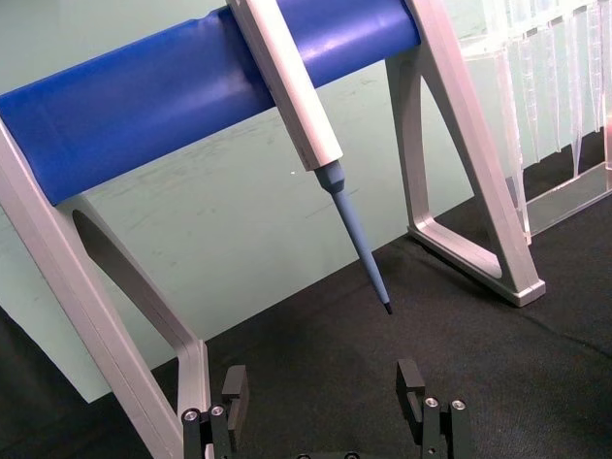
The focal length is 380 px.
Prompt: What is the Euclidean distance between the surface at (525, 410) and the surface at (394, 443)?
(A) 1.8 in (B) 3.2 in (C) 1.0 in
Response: (B)

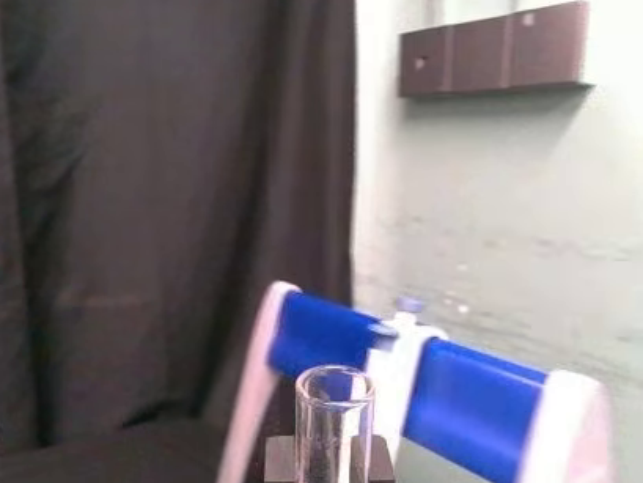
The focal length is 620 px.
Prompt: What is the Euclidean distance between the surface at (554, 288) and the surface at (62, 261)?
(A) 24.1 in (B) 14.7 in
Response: (A)

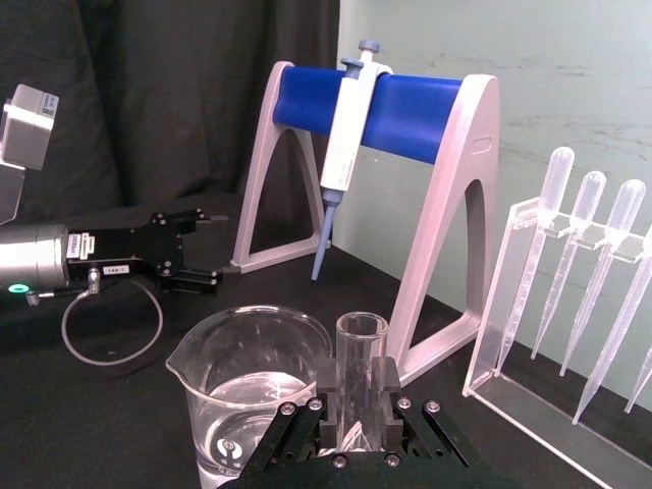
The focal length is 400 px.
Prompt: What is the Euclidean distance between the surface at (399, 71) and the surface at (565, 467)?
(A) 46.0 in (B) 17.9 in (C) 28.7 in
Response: (C)

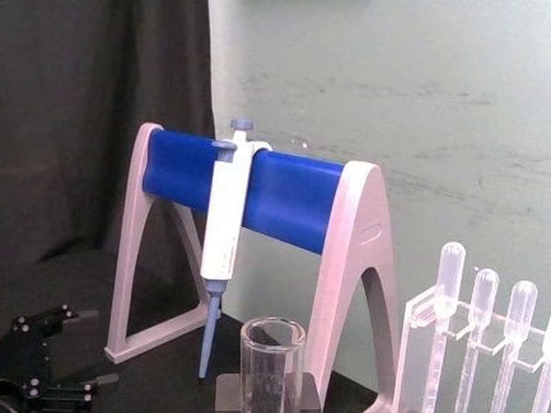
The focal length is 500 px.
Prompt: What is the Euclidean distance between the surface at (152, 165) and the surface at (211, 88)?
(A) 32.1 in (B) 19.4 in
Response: (B)

